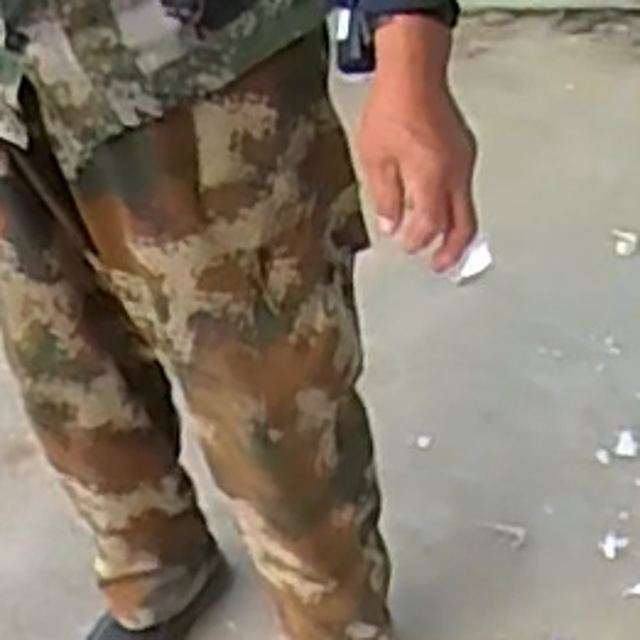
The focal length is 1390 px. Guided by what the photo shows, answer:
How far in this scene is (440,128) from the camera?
110.2 cm

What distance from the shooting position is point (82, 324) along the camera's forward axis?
56.34 inches

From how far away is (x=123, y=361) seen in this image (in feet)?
4.828

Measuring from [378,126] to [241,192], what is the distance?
0.209m

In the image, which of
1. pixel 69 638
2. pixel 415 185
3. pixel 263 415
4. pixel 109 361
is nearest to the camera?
pixel 415 185

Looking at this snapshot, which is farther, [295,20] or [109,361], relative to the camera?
[109,361]

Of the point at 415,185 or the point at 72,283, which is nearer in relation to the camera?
the point at 415,185

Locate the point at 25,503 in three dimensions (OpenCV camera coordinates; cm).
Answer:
(-42.4, 26.5, 200.3)

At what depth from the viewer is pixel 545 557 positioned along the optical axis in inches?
74.49

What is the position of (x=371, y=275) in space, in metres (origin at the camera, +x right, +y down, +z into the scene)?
(0.084, -0.073, 2.293)

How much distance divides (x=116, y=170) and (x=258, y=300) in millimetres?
191

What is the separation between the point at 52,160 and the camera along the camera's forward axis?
125.3 cm

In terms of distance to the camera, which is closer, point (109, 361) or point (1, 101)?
point (1, 101)

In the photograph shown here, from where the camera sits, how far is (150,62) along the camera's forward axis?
1.179m

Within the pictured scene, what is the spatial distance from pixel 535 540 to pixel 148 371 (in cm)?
65.7

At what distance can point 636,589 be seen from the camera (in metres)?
1.832

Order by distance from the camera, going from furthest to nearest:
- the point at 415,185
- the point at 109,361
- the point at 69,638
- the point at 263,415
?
the point at 69,638 > the point at 109,361 > the point at 263,415 > the point at 415,185

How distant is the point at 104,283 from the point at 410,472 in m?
0.768

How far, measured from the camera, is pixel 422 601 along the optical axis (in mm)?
1833

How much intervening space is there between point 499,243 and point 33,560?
1142 millimetres

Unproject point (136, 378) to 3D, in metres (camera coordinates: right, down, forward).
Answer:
(-0.201, 0.064, 1.519)

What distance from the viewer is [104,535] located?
162.8 centimetres

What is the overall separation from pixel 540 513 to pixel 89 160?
3.213 feet
